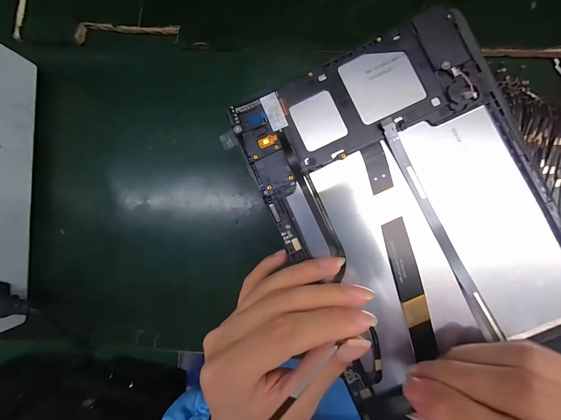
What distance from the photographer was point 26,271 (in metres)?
0.274

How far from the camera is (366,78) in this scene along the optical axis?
150 millimetres

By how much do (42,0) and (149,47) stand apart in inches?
4.54

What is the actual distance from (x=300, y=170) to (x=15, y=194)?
0.321 m

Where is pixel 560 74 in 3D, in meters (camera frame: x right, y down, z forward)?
(0.321, -0.155, 0.279)

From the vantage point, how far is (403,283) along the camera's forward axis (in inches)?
5.57

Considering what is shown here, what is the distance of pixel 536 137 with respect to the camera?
268 mm

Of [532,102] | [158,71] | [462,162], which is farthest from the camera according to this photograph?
[158,71]

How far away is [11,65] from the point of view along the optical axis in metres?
0.258

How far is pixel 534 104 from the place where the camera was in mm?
271

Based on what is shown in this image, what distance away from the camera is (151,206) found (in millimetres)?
286

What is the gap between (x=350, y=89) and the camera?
15.1cm

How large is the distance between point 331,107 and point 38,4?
38.5 centimetres

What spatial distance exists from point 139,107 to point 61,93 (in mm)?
93

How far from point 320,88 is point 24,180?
0.337 m

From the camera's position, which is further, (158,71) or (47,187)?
(158,71)

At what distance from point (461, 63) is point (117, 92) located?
40.9cm

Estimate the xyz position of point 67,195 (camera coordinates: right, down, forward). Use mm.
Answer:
(-269, -18, 307)

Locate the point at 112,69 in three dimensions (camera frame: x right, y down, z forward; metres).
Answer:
(-0.236, -0.197, 0.341)

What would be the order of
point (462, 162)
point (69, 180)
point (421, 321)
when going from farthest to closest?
point (69, 180)
point (462, 162)
point (421, 321)

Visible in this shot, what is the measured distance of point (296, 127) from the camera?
153 millimetres

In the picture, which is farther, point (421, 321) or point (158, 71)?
point (158, 71)

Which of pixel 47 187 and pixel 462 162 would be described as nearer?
pixel 462 162
